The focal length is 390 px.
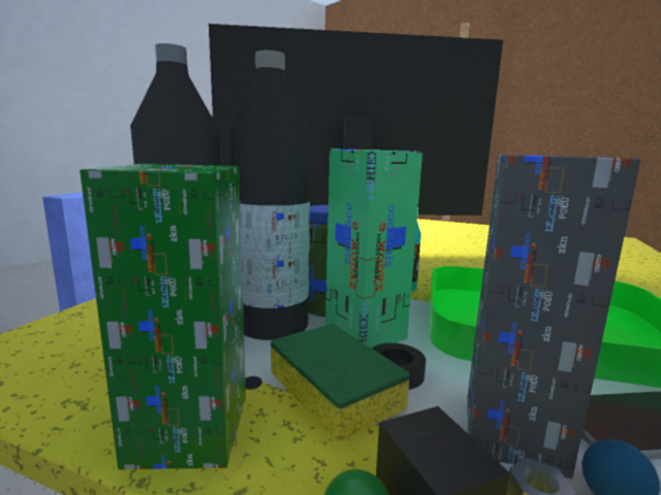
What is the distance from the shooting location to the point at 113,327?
240mm

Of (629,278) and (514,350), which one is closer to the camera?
(514,350)

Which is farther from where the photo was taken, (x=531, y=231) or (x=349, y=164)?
(x=349, y=164)

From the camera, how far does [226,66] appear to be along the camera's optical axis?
76.0cm

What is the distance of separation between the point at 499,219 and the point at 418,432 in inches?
5.45

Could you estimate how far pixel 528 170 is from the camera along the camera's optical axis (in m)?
0.234

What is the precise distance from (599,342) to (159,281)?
27.1 centimetres

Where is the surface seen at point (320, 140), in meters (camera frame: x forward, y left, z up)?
(0.811, 0.020, 0.221)

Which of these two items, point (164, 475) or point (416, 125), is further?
point (416, 125)

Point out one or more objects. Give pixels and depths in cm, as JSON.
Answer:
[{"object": "box", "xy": [168, 309], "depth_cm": 23.9}, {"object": "ball", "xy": [619, 469], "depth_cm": 23.4}, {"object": "sponge", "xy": [339, 380], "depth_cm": 31.5}, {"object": "bottle", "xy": [273, 203], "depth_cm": 41.2}]

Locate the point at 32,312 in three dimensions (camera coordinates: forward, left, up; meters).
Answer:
(2.183, 1.657, -0.365)

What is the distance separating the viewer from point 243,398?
1.085ft

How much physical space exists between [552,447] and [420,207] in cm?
64.0

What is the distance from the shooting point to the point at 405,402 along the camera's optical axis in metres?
0.330

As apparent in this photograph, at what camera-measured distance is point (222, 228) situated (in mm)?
244

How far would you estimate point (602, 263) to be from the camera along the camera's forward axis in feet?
0.763

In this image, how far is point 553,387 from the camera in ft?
0.845

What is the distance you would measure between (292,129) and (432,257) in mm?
510
